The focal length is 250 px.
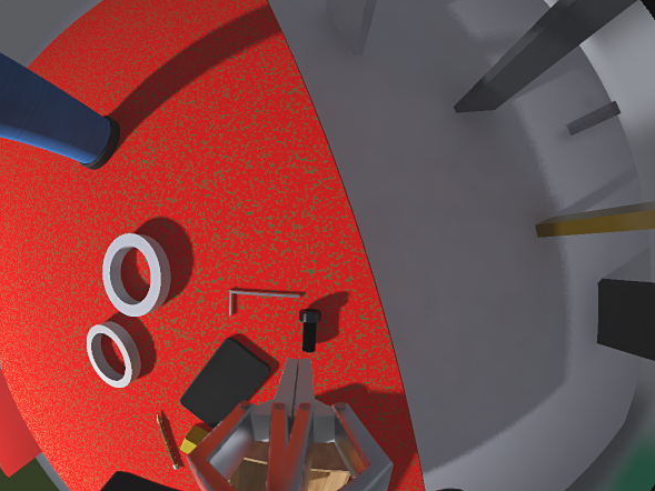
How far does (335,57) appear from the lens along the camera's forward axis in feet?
3.807

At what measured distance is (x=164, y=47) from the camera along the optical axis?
11.28 inches

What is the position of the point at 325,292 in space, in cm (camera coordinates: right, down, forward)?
(-0.2, 5.5, 29.1)

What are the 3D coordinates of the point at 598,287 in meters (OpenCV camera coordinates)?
(2.293, 0.323, 1.246)

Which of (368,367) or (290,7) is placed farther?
(290,7)

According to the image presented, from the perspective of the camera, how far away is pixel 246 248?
287 mm

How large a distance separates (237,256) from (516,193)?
1567 millimetres

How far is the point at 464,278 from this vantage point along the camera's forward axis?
116.2 centimetres

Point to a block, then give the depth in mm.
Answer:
[192,439], 242 mm

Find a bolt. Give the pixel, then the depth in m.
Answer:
(309,328), 0.270 m

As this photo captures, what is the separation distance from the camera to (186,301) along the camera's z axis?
279mm

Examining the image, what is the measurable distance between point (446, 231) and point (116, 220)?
1255mm

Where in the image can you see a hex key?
(256, 293)

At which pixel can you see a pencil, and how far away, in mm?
(167, 442), 259 mm

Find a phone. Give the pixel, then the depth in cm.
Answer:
(225, 382), 27.1 cm

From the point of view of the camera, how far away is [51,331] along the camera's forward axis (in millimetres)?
255

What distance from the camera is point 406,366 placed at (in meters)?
1.129

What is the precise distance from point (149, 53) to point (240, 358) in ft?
1.735

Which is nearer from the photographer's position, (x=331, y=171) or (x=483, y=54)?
(x=331, y=171)

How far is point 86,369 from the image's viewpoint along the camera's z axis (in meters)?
0.260

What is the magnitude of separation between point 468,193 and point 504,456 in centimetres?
202.5
